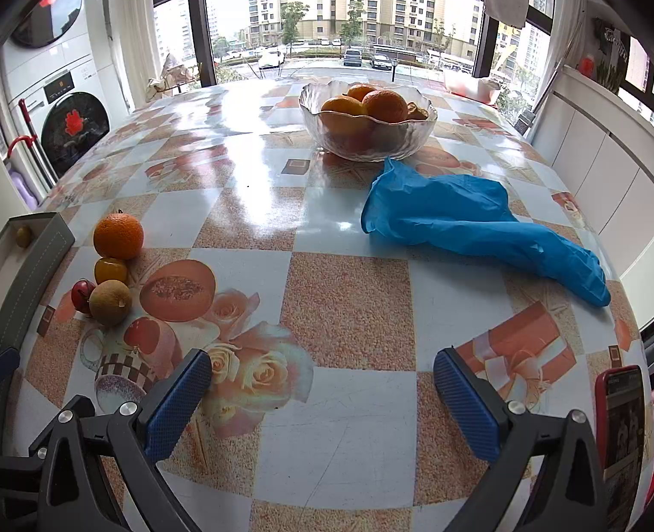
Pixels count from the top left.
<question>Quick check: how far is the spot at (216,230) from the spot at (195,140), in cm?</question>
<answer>roughly 17.6 centimetres</answer>
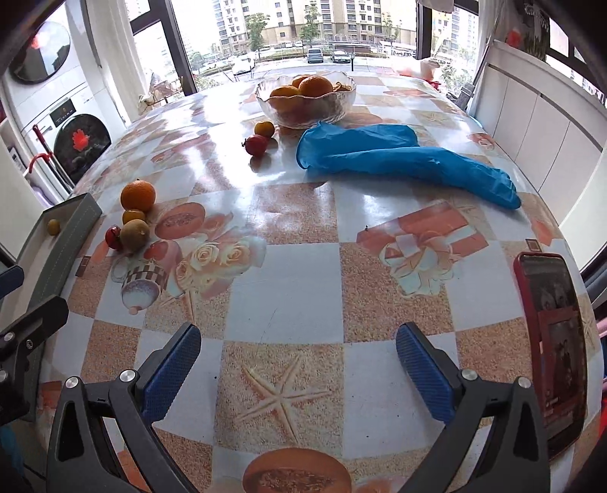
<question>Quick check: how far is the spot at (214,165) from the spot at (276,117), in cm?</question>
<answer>roughly 9.0 centimetres</answer>
